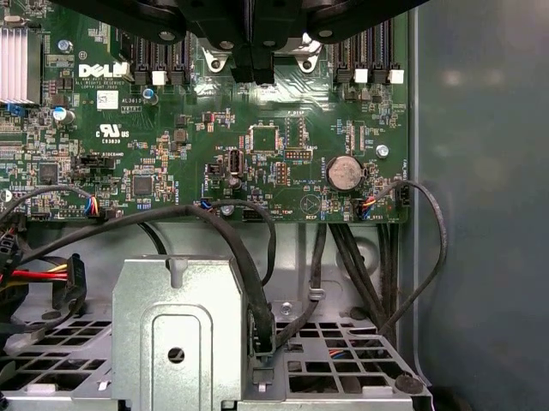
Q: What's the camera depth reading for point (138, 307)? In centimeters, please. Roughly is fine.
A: 12 cm
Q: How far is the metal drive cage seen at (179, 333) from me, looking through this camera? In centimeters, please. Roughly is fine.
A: 12 cm
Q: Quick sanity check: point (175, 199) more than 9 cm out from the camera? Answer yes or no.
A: yes
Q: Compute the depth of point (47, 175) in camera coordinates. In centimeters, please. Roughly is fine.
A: 21 cm
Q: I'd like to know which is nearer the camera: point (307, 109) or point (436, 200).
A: point (436, 200)
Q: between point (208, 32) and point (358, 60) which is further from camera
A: point (358, 60)
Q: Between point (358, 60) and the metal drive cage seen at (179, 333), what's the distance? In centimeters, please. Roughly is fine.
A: 18 cm
